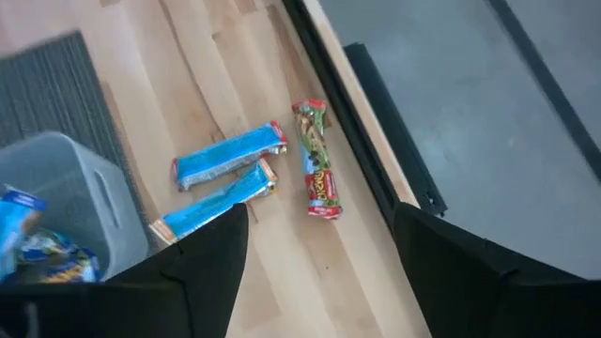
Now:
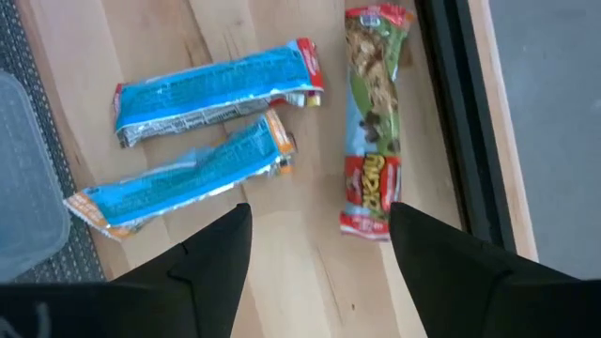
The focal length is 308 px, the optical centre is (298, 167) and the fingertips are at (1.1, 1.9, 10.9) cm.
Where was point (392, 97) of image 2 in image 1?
[322, 141]
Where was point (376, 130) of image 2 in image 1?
[316, 159]
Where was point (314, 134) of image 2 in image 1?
[286, 169]
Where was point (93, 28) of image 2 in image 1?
[157, 131]
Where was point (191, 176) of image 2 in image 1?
[222, 198]
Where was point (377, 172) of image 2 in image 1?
[321, 179]
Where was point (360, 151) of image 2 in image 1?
[311, 171]
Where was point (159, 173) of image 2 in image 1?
[203, 200]
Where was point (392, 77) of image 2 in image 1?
[320, 132]
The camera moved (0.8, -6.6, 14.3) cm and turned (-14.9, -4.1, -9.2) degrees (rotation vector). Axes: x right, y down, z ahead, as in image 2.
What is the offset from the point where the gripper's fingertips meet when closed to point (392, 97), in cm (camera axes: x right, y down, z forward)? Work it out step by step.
Match in image 1: (322, 141)
Lens distortion: small
Without the rotation = (322, 141) rotated by (14.9, 4.1, 9.2) degrees = (357, 63)
Shift in x = 357 − 392 = -35 px
Pixels from centre = 357 − 298 = 59 px
Depth = (focal length × move right − pixels from centre × move ahead) ÷ shift = (308 × 0.8 − 59 × 14.3) ÷ (-35) = (246.4 − 843.7) ÷ (-35) = -597.3 ÷ (-35) = 17.1 cm
Right of the camera = (x − centre x) × depth ÷ focal length = (392 − 298) × 17.1 ÷ 308 = 5.2 cm
Down from the camera = (y − centre y) × depth ÷ focal length = (97 − 167) × 17.1 ÷ 308 = -3.9 cm
Offset = (right, down, depth) − fingertips = (5.2, -3.9, 17.1) − (1.1, 1.9, 10.9) = (4.1, -5.8, 6.2) cm
If I closed now, would that point be between the fingertips? no
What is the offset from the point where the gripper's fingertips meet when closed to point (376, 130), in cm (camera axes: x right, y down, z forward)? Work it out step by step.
Match in image 1: (316, 159)
Lens distortion: small
Without the rotation = (316, 159) rotated by (14.9, 4.1, 9.2) degrees = (347, 81)
Shift in y = 81 − 130 = -49 px
Pixels from centre = 81 − 167 = -86 px
Depth = (focal length × move down − pixels from centre × move ahead) ÷ shift = (308 × (-6.6) − (-86) × 14.3) ÷ (-49) = (-2032.8 − (-1229.8)) ÷ (-49) = -803 ÷ (-49) = 16.4 cm
Right of the camera = (x − centre x) × depth ÷ focal length = (376 − 298) × 16.4 ÷ 308 = 4.2 cm
Down from the camera = (y − centre y) × depth ÷ focal length = (130 − 167) × 16.4 ÷ 308 = -2.0 cm
Offset = (right, down, depth) − fingertips = (4.2, -2.0, 16.4) − (1.1, 1.9, 10.9) = (3.1, -3.9, 5.5) cm
If I closed now, would that point be between the fingertips? no
